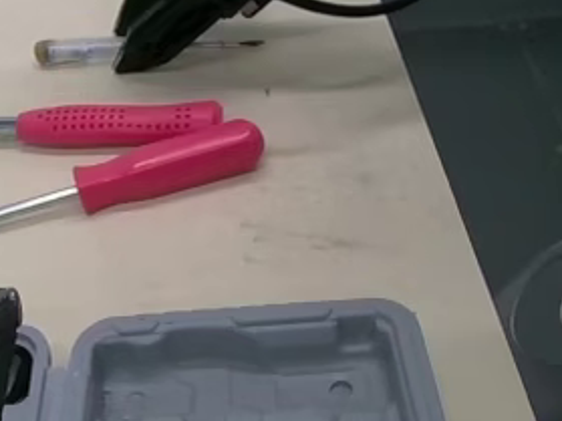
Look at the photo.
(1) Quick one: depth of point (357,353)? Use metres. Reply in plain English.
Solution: That's 0.274 m.
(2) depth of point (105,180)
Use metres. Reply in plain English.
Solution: Depth: 0.344 m.
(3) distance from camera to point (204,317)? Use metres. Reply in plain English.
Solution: Point (204,317) sits about 0.273 m away.
